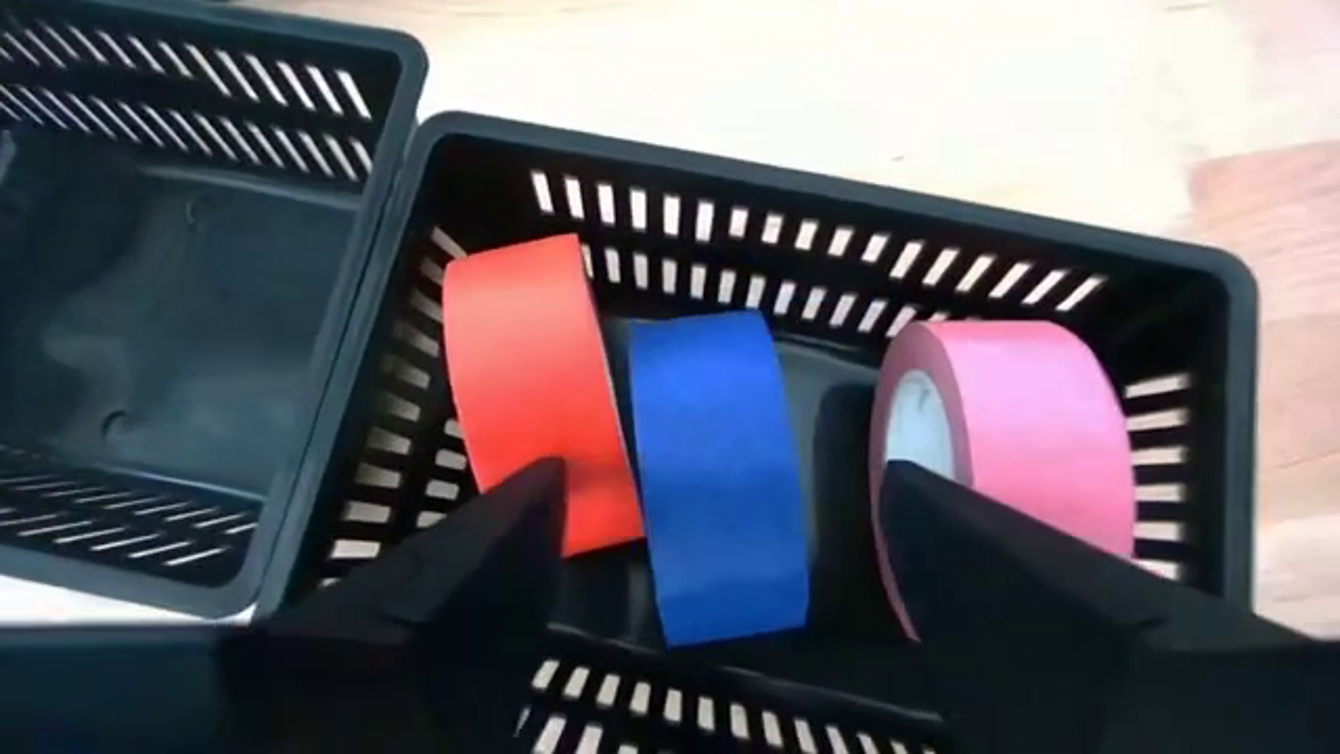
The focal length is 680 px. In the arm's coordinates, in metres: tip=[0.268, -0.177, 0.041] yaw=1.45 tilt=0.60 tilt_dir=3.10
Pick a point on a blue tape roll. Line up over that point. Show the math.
Blue tape roll: pixel (723, 499)
Going straight down, the gripper lands at: (732, 492)
Offset right in the picture ≈ -0.002 m
Offset up in the picture ≈ -0.001 m
Picture right, in the arm's axes = (cos(yaw), sin(yaw)) = (cos(1.45), sin(1.45)) = (0.121, 0.993)
Picture up, in the arm's axes = (-sin(yaw), cos(yaw)) = (-0.993, 0.121)
Move = offset right × picture right + offset up × picture up = -0.002 × (0.121, 0.993) + (-0.001) × (-0.993, 0.121) = (0.001, -0.002) m
Goal = tip + move = (0.268, -0.177) + (0.001, -0.002) = (0.269, -0.179) m
Length of the move = √(0.001² + (-0.002)²) = 0.002 m
Lined up already (within 0.02 m)? 0.002 < 0.02, so yes
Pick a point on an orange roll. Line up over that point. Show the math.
Orange roll: pixel (528, 369)
Going straight down, the gripper lands at: (732, 492)
Offset right in the picture ≈ -0.033 m
Offset up in the picture ≈ 0.019 m
Picture right, in the arm's axes = (cos(yaw), sin(yaw)) = (cos(1.45), sin(1.45)) = (0.121, 0.993)
Picture up, in the arm's axes = (-sin(yaw), cos(yaw)) = (-0.993, 0.121)
Move = offset right × picture right + offset up × picture up = -0.033 × (0.121, 0.993) + 0.019 × (-0.993, 0.121) = (-0.023, -0.030) m
Goal = tip + move = (0.268, -0.177) + (-0.023, -0.030) = (0.245, -0.207) m
Length of the move = √((-0.023)² + (-0.030)²) = 0.038 m
Lined up already (within 0.02 m)? 0.038 ≥ 0.02, so no
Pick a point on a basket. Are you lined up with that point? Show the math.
Basket: pixel (206, 122)
Going straight down, the gripper lands at: (732, 492)
Offset right in the picture ≈ -0.127 m
Offset up in the picture ≈ 0.094 m
Picture right, in the arm's axes = (cos(yaw), sin(yaw)) = (cos(1.45), sin(1.45)) = (0.121, 0.993)
Picture up, in the arm's axes = (-sin(yaw), cos(yaw)) = (-0.993, 0.121)
Move = offset right × picture right + offset up × picture up = -0.127 × (0.121, 0.993) + 0.094 × (-0.993, 0.121) = (-0.109, -0.115) m
Goal = tip + move = (0.268, -0.177) + (-0.109, -0.115) = (0.159, -0.292) m
Length of the move = √((-0.109)² + (-0.115)²) = 0.158 m
Lined up (within 0.02 m)? 0.158 ≥ 0.02, so no
